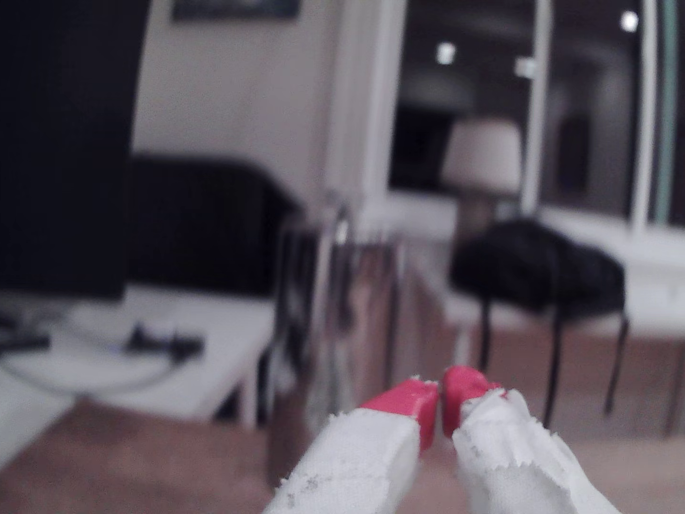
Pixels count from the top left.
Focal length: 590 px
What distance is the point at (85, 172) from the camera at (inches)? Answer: 24.0
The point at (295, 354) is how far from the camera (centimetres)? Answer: 42.5
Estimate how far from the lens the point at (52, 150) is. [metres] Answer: 0.595
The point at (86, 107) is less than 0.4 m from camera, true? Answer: No.
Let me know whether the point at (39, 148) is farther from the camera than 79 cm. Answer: No.
